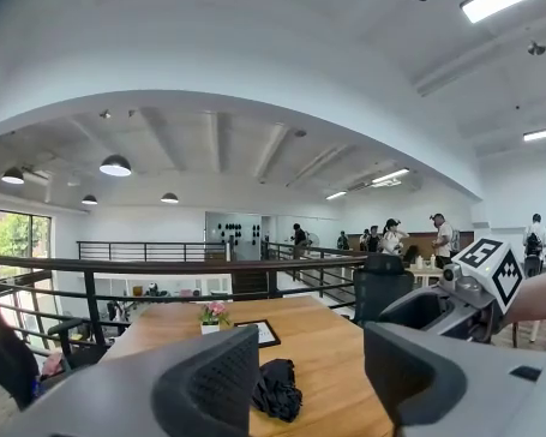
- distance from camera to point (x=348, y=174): 5.3 meters
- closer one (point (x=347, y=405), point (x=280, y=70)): Point (x=347, y=405)
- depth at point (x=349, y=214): 5.9 meters
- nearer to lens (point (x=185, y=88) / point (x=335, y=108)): Point (x=185, y=88)
